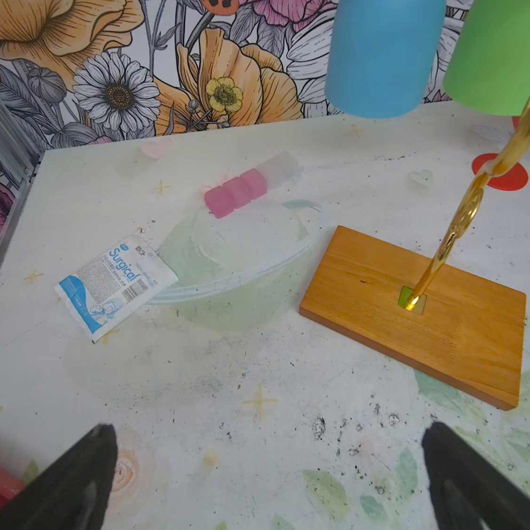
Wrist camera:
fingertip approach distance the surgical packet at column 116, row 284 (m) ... 0.27
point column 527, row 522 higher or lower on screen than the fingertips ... lower
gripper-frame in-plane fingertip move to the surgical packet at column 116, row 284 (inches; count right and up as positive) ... (-7, -4)
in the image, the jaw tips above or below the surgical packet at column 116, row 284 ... below
